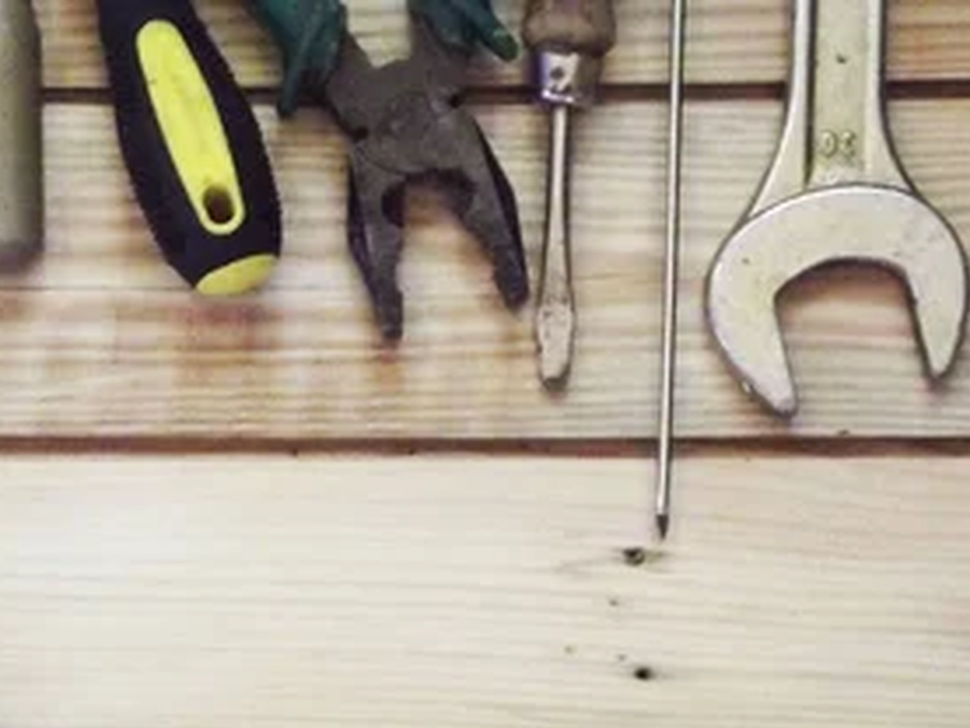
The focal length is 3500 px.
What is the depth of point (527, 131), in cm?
82.9
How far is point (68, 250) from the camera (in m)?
0.830
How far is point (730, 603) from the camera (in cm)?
82.4
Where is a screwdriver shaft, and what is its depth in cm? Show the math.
Position in the image: (555, 260)
Edge pixels: (551, 386), (562, 106)
Size in the image = sqrt((562 - 551)^2 + (386 - 106)^2) = 280 px
Actual size ≈ 6.6 cm
Distance from the camera = focal length * actual size / size in the image = 3500 * 6.6 / 280 = 82.5 cm
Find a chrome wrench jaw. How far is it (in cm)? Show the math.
Position in the image: (831, 243)
Edge pixels: (705, 309), (964, 246)
Size in the image = sqrt((964 - 705)^2 + (309 - 246)^2) = 267 px
Actual size ≈ 6.2 cm
Distance from the camera = focal length * actual size / size in the image = 3500 * 6.2 / 267 = 81.3 cm
